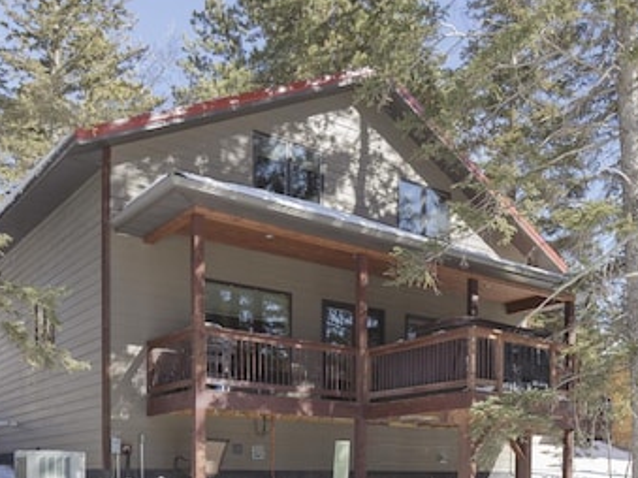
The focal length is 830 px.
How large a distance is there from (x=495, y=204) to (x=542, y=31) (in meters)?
2.96

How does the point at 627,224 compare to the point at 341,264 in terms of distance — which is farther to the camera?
the point at 341,264

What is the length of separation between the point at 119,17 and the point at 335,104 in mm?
16722

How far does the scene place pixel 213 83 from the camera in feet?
74.9

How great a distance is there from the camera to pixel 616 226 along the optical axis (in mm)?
8442

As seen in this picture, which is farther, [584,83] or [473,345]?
[584,83]

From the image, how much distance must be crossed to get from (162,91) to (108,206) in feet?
65.4

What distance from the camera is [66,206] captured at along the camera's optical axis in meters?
14.9

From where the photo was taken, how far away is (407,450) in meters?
15.7

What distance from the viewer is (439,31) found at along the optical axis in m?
12.0

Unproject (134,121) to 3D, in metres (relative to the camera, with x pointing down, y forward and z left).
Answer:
(-1.74, 12.58, 2.73)

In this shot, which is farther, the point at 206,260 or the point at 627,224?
the point at 206,260

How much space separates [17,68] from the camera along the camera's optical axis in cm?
1987

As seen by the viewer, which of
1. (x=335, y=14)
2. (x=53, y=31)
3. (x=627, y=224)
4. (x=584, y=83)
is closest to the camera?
(x=627, y=224)

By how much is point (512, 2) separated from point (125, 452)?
27.9ft

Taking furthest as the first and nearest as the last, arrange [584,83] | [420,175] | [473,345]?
1. [420,175]
2. [584,83]
3. [473,345]

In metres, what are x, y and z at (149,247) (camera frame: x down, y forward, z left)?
(0.14, 13.21, 2.64)

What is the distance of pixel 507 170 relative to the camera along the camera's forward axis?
34.8 feet

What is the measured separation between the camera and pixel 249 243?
13618 millimetres

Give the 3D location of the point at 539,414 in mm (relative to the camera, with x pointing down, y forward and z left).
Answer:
(2242, 10414, -2807)

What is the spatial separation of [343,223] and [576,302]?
19.2 ft

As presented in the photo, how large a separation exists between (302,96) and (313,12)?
783 cm

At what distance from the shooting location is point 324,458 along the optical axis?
47.4ft
